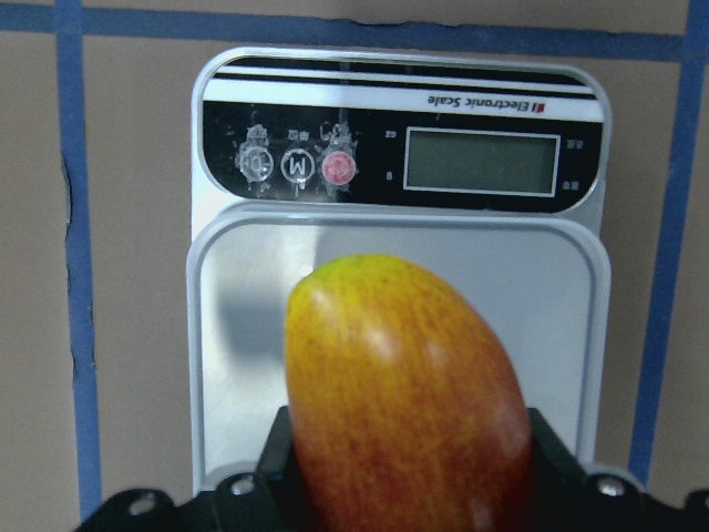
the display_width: 2.1 centimeters.
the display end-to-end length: 5.3 centimeters.
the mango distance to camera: 11.6 centimeters.
